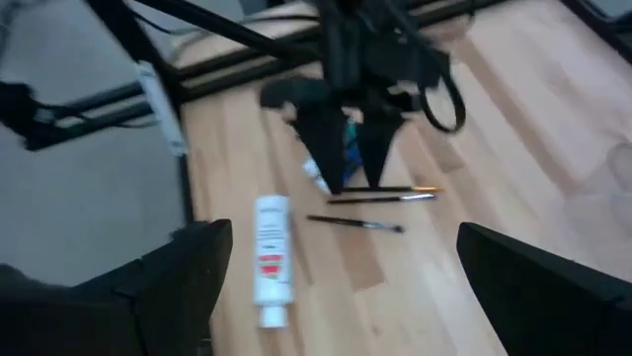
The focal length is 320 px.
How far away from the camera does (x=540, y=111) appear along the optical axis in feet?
1.61

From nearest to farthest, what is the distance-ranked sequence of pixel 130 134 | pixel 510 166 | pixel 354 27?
1. pixel 354 27
2. pixel 510 166
3. pixel 130 134

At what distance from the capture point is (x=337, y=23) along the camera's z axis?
268 millimetres

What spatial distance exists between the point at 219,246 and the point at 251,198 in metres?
0.39

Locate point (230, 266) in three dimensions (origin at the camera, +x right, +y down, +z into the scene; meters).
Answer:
(-0.118, 0.120, 0.441)

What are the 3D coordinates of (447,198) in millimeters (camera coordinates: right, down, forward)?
(185, 26, 448)

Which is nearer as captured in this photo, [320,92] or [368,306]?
[320,92]

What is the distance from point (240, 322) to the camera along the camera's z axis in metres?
0.41

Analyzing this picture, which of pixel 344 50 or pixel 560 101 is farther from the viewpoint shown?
pixel 560 101

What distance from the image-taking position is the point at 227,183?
0.50 m

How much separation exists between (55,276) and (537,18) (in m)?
1.88

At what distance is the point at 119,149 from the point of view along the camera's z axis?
1.66 metres

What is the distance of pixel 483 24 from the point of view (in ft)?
1.92

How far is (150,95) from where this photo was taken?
50.2 centimetres

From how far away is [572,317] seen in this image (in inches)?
2.55

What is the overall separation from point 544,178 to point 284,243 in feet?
1.22

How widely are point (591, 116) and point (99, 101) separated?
825mm
